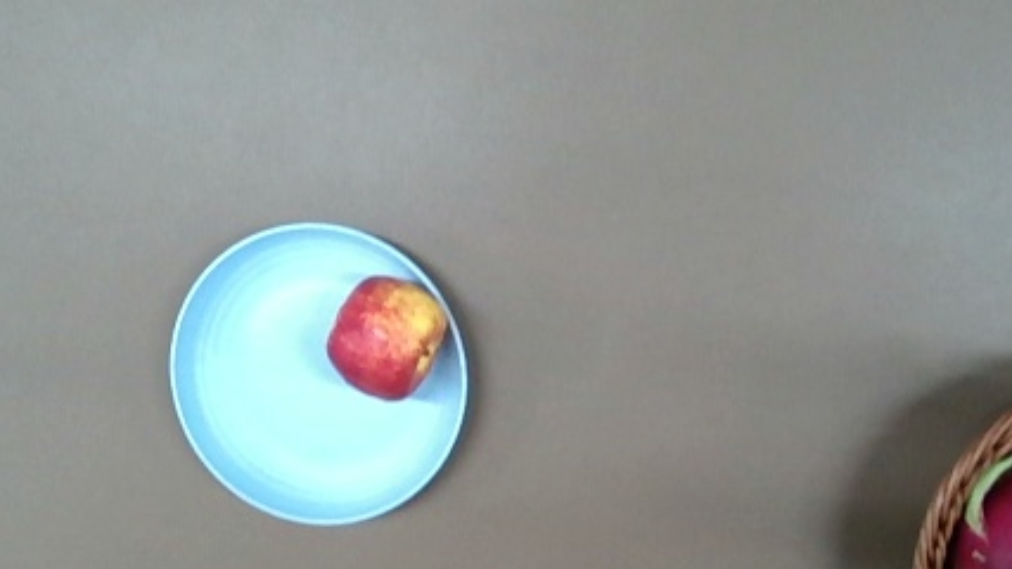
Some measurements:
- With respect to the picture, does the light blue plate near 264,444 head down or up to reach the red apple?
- Up
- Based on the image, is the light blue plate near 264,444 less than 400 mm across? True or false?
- True
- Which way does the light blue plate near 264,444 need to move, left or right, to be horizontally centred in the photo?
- Right
